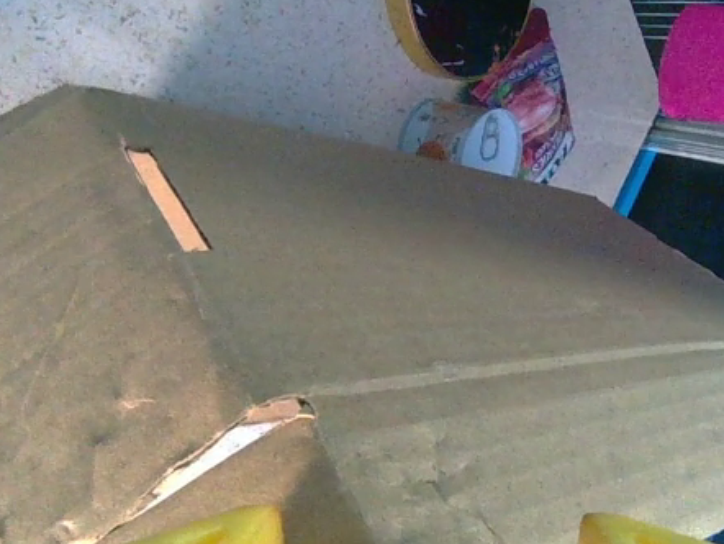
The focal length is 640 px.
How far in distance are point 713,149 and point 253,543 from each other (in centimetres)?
86.6

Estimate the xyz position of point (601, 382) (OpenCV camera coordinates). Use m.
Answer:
(0.055, 0.025, 0.141)

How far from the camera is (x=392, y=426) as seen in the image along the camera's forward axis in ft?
0.341

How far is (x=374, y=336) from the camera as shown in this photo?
0.122 metres

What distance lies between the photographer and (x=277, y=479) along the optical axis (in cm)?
9.6

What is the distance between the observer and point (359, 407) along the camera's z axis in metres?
0.104

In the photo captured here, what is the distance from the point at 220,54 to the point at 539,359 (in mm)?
301

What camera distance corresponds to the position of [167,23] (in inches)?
13.84

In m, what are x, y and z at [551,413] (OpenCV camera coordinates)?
(0.038, 0.029, 0.125)

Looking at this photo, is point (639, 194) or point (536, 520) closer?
point (536, 520)

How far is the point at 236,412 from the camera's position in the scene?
0.098m

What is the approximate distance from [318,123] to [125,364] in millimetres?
340

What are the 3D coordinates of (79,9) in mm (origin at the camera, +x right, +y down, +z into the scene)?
(-133, -124, 321)

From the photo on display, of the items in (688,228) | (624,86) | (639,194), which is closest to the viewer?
(624,86)

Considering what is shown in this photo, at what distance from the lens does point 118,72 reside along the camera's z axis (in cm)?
34.2

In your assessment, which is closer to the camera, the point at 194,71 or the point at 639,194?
the point at 194,71

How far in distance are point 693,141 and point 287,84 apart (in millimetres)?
618

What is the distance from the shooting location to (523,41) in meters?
0.532

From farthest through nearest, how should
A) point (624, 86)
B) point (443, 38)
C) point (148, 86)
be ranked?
point (624, 86) > point (443, 38) > point (148, 86)

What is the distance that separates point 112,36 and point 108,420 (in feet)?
0.907

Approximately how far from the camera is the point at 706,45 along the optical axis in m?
0.436

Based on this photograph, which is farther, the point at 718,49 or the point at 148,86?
the point at 718,49
